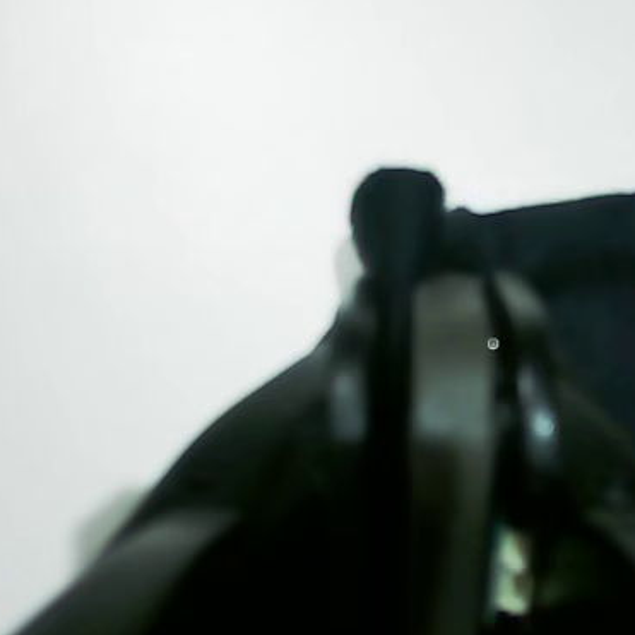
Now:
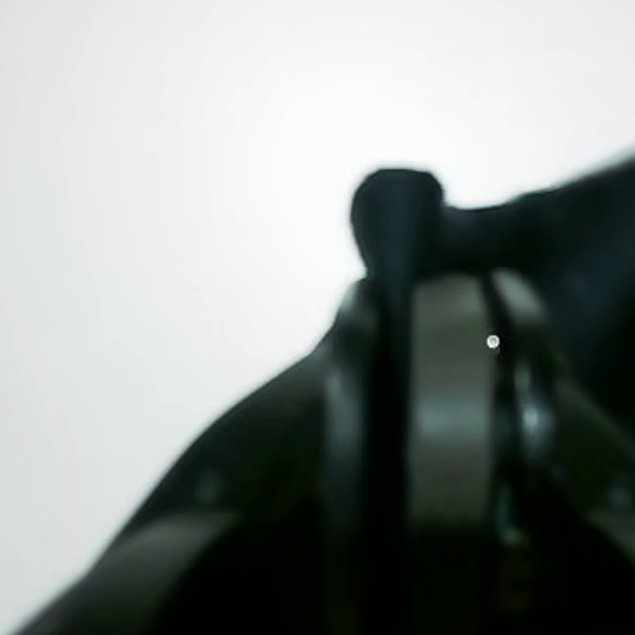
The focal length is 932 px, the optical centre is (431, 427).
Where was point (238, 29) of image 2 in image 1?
out of view
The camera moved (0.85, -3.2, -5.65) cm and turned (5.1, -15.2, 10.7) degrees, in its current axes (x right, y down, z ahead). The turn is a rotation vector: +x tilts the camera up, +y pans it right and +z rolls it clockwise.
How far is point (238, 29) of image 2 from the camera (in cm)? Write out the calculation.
Same point in image 1: out of view, so can't triangulate
Depth by eye ≈ 20.5 cm
